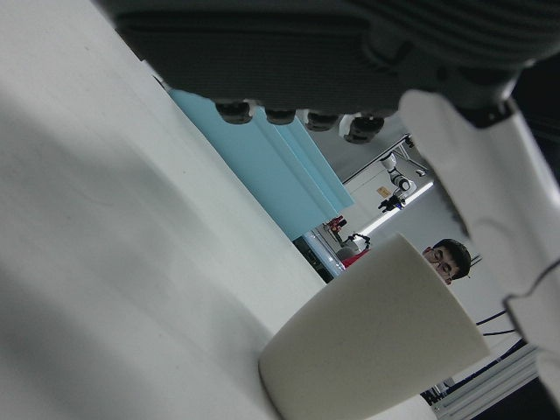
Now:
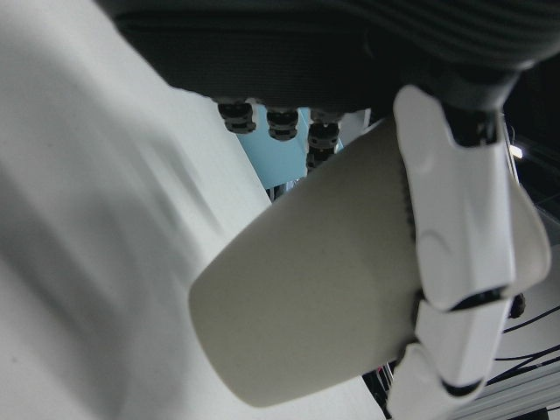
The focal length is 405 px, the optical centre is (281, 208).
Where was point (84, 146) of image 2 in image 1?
[242, 303]
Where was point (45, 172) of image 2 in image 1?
[247, 337]
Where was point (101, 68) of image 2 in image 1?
[214, 232]
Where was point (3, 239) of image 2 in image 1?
[262, 390]
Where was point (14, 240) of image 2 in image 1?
[263, 388]
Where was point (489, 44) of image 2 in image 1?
on the gripper
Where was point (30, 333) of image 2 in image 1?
out of view
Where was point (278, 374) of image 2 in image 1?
out of view
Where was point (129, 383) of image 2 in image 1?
out of view
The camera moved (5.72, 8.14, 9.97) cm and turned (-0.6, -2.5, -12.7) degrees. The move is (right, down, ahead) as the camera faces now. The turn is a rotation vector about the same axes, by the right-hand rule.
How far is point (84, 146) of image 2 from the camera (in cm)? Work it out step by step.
In image 1: (242, 303)
Lens distortion: small
With the camera's turn undone = (242, 303) rotated by (0.6, 2.5, 12.7) degrees = (240, 289)
Shift in x = 240 - 84 = 156 px
Pixels from centre = 240 - 281 = -41 px
Depth = (focal length * move right - pixels from centre * move ahead) / shift = (405 * 5.72 - (-41) * 9.97) / 156 = (2316.6 - (-408.77)) / 156 = 2725.37 / 156 = 17.5 cm
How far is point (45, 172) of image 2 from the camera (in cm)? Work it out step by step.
In image 1: (247, 337)
Lens distortion: small
With the camera's turn undone = (247, 337) rotated by (0.6, 2.5, 12.7) degrees = (238, 323)
Shift in x = 238 - 45 = 193 px
Pixels from centre = 238 - 281 = -43 px
Depth = (focal length * move right - pixels from centre * move ahead) / shift = (405 * 5.72 - (-43) * 9.97) / 193 = (2316.6 - (-428.71)) / 193 = 2745.31 / 193 = 14.2 cm
